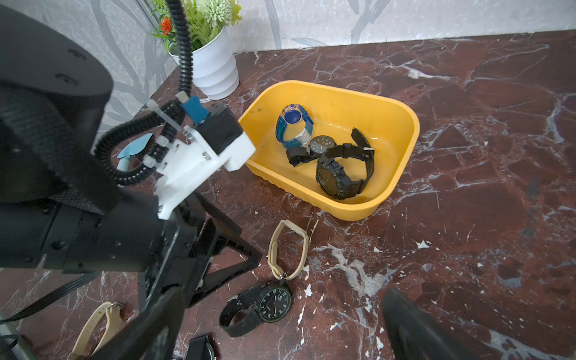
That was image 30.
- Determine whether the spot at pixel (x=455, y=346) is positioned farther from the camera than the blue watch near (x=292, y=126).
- no
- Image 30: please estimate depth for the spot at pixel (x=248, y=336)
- 23.9 cm
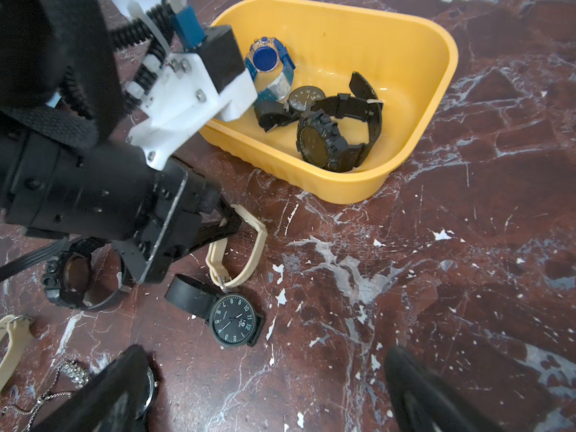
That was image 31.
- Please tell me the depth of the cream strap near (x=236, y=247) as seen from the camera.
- 23.7 cm
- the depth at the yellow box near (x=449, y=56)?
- 20.1 cm
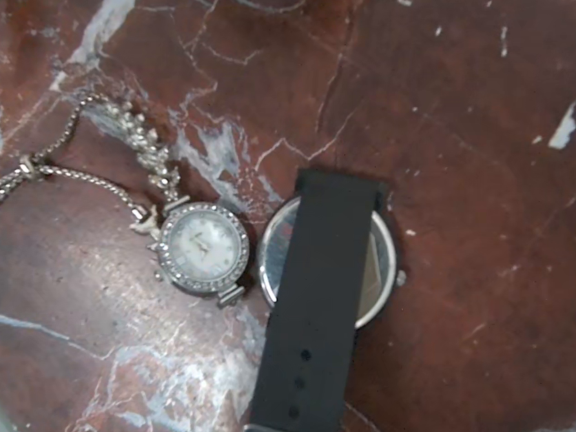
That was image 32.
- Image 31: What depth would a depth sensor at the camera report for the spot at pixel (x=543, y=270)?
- 19.9 cm
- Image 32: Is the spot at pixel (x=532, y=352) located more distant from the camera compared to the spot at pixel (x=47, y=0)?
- no
